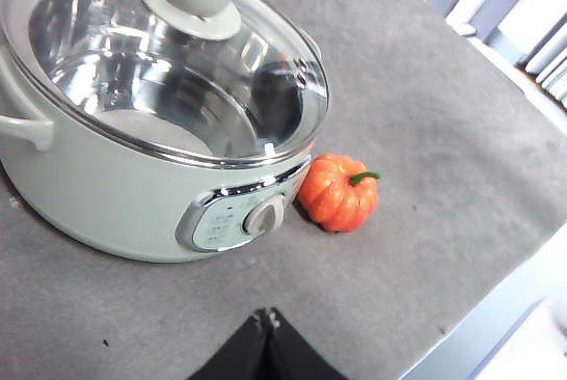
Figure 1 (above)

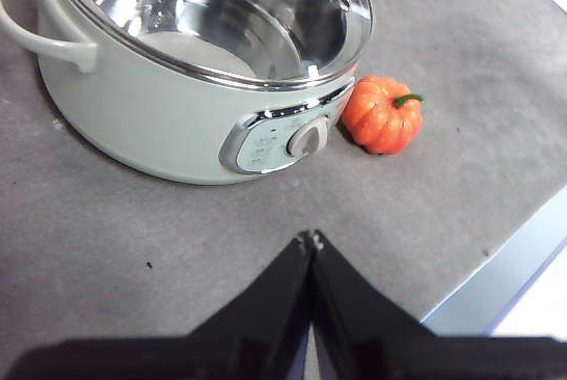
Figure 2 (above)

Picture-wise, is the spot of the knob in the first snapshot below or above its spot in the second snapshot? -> below
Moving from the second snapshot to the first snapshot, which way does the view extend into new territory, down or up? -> up
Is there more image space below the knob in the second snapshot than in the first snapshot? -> yes
